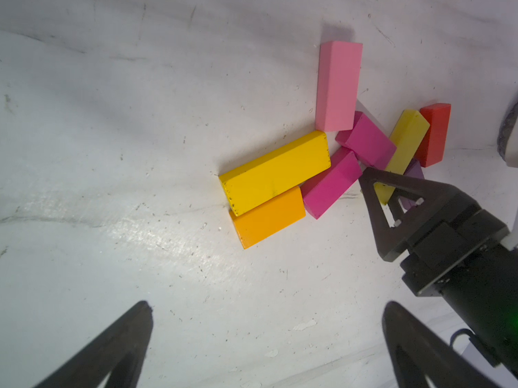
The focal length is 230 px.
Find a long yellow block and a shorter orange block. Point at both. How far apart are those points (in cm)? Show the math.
Long yellow block: pixel (274, 173), depth ≈ 17.6 cm
Shorter orange block: pixel (267, 217), depth ≈ 18.5 cm
Offset in the image plane ≈ 3.3 cm
Depth offset = 18.5 - 17.6 = 0.9 cm
Total distance = √(offset in the image plane² + depth offset²) = √(3.3² + 0.9²) = 3.4 cm
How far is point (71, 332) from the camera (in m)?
0.166
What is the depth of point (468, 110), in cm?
27.3
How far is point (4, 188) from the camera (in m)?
0.127
